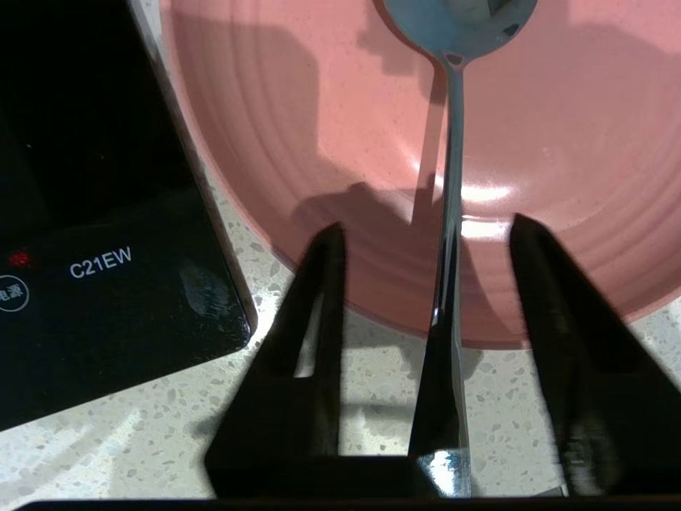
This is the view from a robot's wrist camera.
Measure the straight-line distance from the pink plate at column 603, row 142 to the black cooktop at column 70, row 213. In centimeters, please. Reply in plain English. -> A straight line from the pink plate at column 603, row 142 to the black cooktop at column 70, row 213 would be 18.5 cm long.
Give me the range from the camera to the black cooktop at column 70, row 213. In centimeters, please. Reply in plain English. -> The camera sees the black cooktop at column 70, row 213 at a depth of 16.3 cm.
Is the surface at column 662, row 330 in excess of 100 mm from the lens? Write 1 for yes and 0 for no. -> 1
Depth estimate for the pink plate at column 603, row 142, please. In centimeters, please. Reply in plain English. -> The depth of the pink plate at column 603, row 142 is 15.6 cm.
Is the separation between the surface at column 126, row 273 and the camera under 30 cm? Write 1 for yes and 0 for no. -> 1
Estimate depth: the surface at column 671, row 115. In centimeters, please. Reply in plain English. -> The range from the camera to the surface at column 671, row 115 is 15.0 cm.
